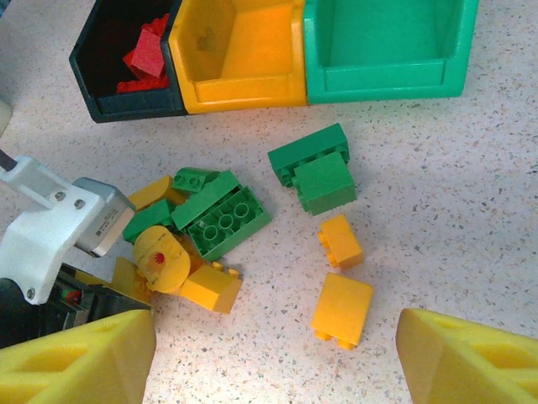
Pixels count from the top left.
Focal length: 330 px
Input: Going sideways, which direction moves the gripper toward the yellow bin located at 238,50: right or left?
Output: left
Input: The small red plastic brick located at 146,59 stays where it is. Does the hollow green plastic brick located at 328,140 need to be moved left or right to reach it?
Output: left
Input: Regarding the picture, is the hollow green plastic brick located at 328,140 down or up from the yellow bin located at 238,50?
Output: down
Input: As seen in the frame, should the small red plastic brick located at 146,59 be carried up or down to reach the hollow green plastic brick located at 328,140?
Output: down
